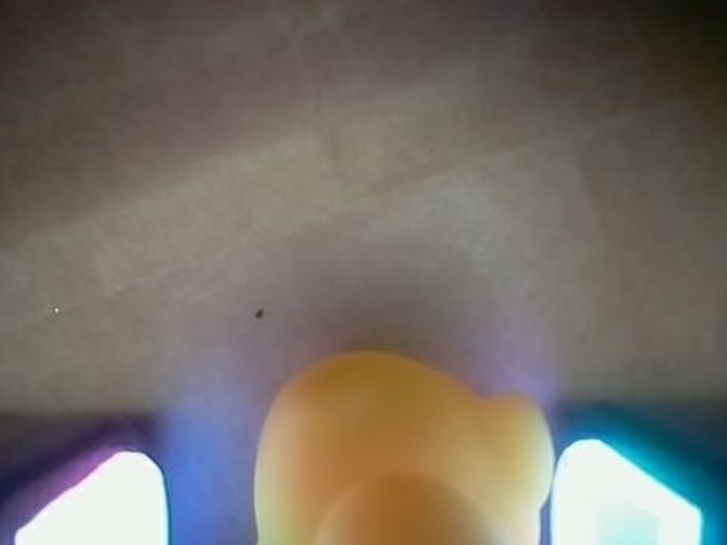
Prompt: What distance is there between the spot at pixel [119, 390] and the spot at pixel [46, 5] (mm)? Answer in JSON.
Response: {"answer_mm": 59}

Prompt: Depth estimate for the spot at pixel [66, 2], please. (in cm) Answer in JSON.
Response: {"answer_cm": 7.1}

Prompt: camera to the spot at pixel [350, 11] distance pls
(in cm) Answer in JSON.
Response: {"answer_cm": 7.5}

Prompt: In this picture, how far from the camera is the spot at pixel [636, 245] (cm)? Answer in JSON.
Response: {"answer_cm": 8.0}

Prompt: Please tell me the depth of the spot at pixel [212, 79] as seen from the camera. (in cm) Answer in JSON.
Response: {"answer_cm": 7.4}

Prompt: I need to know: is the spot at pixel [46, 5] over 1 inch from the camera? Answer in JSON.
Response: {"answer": true}

